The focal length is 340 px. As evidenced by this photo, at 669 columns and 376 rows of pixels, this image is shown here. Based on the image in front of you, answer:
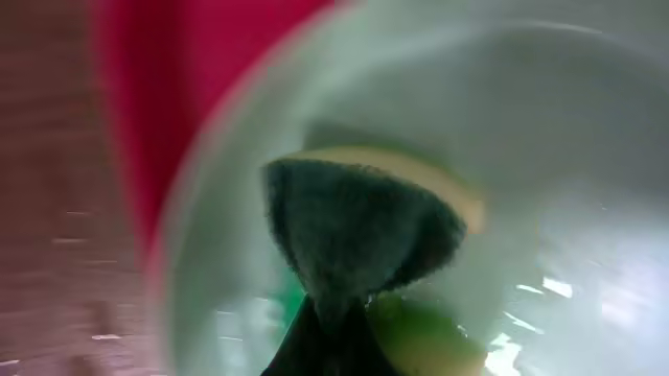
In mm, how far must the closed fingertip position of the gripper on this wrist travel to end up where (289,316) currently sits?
23

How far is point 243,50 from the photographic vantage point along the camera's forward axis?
9.8cm

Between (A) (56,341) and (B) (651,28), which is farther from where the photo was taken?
(A) (56,341)

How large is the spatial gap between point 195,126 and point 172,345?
0.073m

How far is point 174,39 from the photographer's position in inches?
3.86

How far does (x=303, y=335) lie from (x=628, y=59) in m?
0.113

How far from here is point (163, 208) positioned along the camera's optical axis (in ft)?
0.345

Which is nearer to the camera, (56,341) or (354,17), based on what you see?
(354,17)

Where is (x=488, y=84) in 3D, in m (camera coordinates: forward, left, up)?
(0.096, -0.044, 0.030)

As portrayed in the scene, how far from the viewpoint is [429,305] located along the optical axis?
0.106 meters

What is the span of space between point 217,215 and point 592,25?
0.121 meters

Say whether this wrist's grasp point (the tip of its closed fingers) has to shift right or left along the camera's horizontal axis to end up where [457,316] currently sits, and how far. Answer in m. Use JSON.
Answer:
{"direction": "right", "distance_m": 0.039}

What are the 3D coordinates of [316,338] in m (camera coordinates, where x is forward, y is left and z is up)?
(0.068, 0.004, -0.030)

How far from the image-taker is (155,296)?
0.111m

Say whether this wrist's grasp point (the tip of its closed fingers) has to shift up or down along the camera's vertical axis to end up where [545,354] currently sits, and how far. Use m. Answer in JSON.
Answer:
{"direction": "down", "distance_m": 0.020}

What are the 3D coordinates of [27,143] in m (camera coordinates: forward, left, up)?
(0.104, 0.095, 0.014)

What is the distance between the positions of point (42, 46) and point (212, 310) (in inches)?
3.75

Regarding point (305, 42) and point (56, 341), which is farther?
point (56, 341)

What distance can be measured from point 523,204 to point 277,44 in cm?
8.6

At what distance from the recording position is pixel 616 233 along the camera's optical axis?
10.0 centimetres

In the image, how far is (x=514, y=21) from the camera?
9.3 centimetres

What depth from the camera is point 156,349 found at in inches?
4.54

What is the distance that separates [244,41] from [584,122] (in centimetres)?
10.1

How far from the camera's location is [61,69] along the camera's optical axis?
0.328 feet

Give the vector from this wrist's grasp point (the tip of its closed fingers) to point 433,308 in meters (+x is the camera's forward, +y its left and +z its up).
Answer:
(0.011, -0.032, -0.004)
